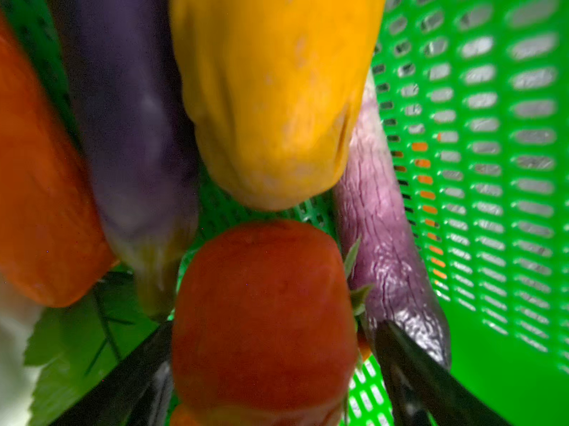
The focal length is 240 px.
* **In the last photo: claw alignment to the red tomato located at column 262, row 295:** 0.4 cm left and 3.6 cm up
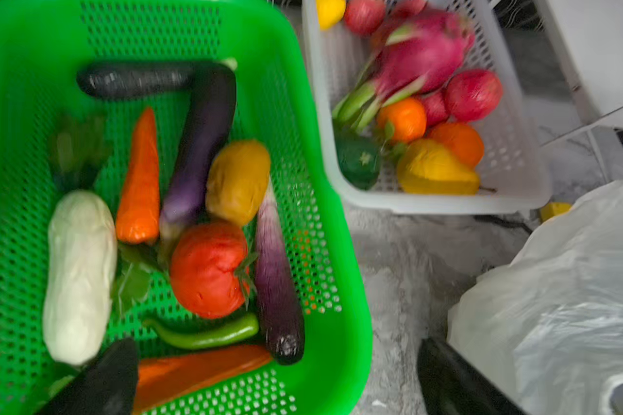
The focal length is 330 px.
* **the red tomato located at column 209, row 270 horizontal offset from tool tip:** 5.4 cm left
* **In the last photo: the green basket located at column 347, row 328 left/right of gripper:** right
